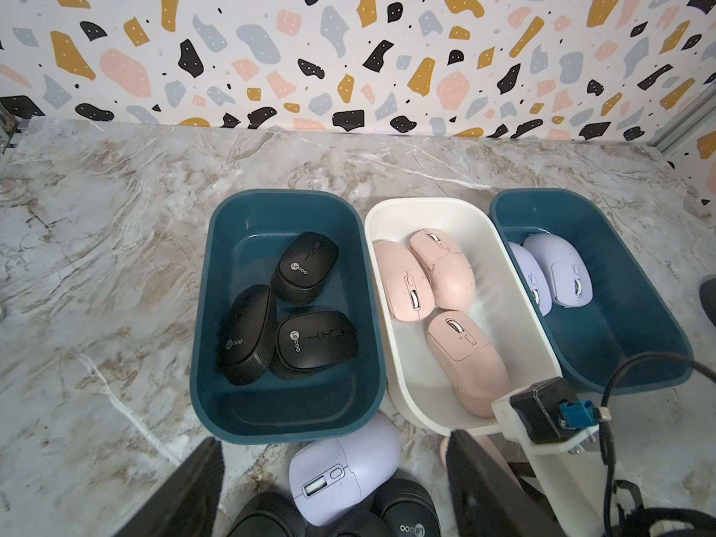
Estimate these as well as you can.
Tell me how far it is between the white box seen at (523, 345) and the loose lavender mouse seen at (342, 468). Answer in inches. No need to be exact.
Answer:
9 inches
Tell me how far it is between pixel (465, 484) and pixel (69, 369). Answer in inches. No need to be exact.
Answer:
14 inches
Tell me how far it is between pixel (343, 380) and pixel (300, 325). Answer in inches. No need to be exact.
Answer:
3 inches
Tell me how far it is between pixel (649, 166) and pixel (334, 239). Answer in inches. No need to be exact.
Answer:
26 inches
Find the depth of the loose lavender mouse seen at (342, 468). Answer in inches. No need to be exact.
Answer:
10 inches
